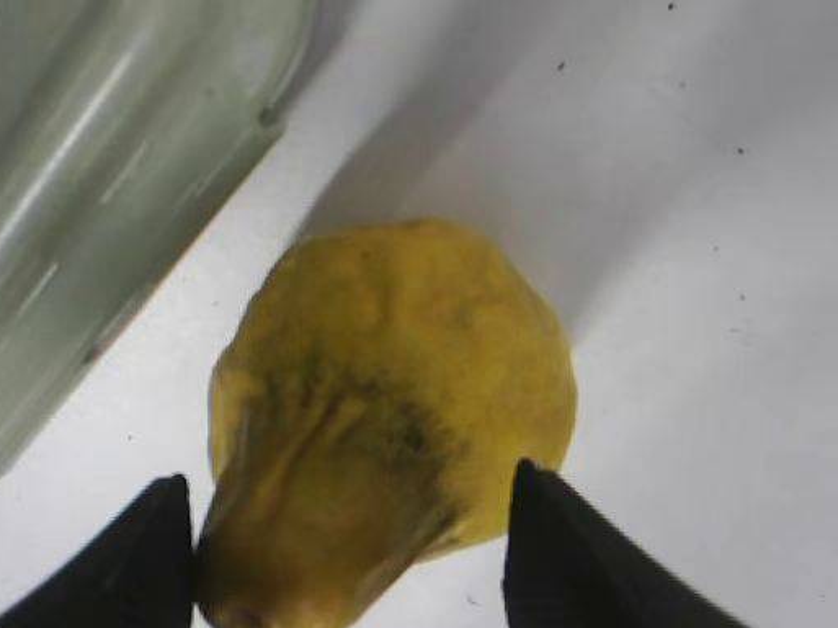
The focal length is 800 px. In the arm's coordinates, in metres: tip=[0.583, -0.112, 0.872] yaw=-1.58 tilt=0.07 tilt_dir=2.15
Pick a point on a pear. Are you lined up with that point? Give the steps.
Pear: at (381, 427)
Where the gripper would land: (350, 530)
Offset right in the picture ≈ 0.004 m
Offset up in the picture ≈ 0.013 m
Picture right, in the arm's axes = (cos(yaw), sin(yaw)) = (cos(-1.58), sin(-1.58)) = (-0.009, -1.000)
Picture up, in the arm's axes = (-sin(yaw), cos(yaw)) = (1.000, -0.009)
Move = offset right × picture right + offset up × picture up = 0.004 × (-0.009, -1.000) + 0.013 × (1.000, -0.009) = (0.013, -0.004) m
Target = tip + move = (0.583, -0.112) + (0.013, -0.004) = (0.596, -0.116) m
Length of the move = √(0.013² + (-0.004)²) = 0.014 m
Lined up (within 0.02 m)? 0.014 < 0.02, so yes
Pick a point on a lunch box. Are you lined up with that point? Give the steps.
Lunch box: at (13, 213)
Where the gripper would land: (350, 530)
Offset right in the picture ≈ -0.049 m
Offset up in the picture ≈ 0.044 m
Picture right, in the arm's axes = (cos(yaw), sin(yaw)) = (cos(-1.58), sin(-1.58)) = (-0.009, -1.000)
Picture up, in the arm's axes = (-sin(yaw), cos(yaw)) = (1.000, -0.009)
Move = offset right × picture right + offset up × picture up = -0.049 × (-0.009, -1.000) + 0.044 × (1.000, -0.009) = (0.044, 0.049) m
Target = tip + move = (0.583, -0.112) + (0.044, 0.049) = (0.627, -0.063) m
Length of the move = √(0.044² + 0.049²) = 0.066 m
Lined up (within 0.02 m)? 0.066 ≥ 0.02, so no
